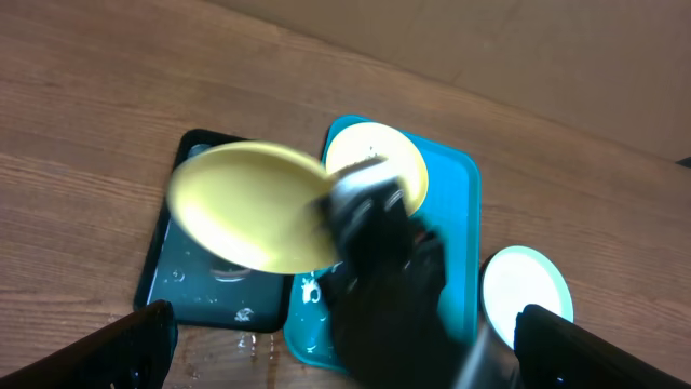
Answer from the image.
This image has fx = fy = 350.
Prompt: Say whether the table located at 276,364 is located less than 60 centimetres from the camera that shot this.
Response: Yep

